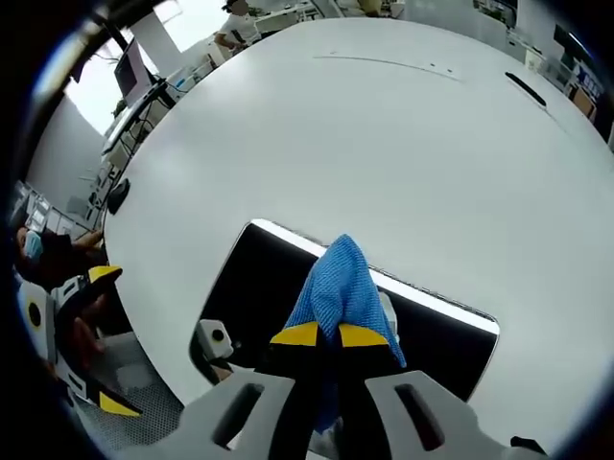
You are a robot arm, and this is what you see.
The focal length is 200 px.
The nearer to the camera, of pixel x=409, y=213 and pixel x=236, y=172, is pixel x=409, y=213.
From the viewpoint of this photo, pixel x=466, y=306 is 10.9 centimetres away.
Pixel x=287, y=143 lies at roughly 21.0 centimetres from the camera.
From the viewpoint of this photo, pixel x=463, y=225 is 13.3 centimetres away.
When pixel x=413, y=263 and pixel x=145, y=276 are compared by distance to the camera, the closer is pixel x=413, y=263.
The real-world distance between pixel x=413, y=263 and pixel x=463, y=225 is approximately 5.7 centimetres.
